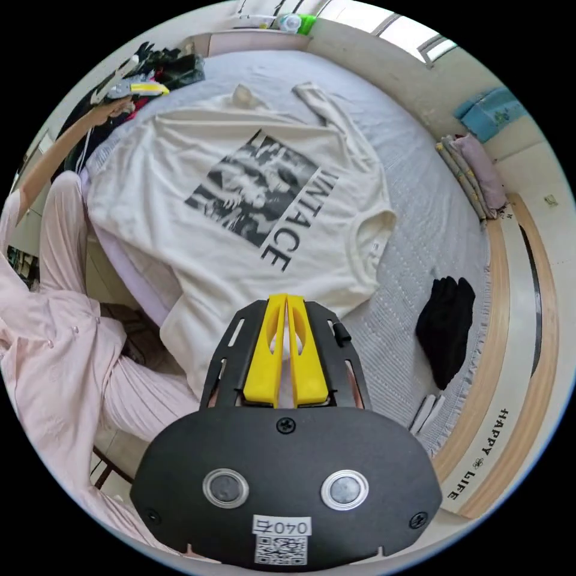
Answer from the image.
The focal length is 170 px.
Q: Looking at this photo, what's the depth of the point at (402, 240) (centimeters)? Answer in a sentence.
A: The point at (402, 240) lies at roughly 34.7 centimeters from the camera.
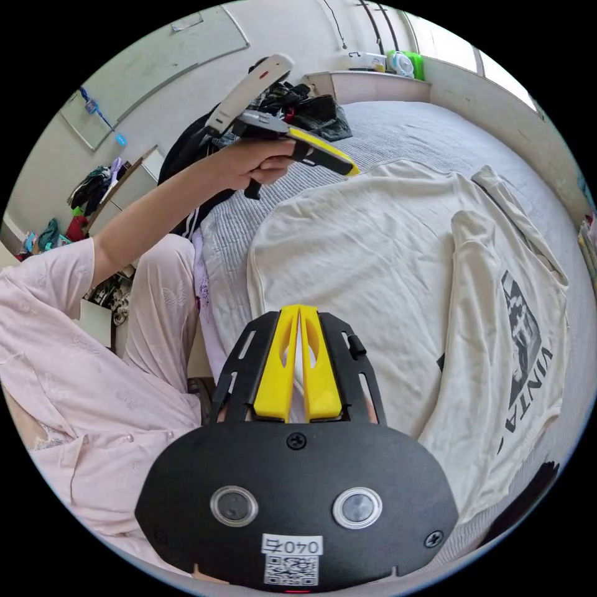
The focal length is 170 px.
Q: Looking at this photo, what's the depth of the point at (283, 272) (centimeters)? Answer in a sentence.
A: The point at (283, 272) lies at roughly 21.7 centimeters from the camera.
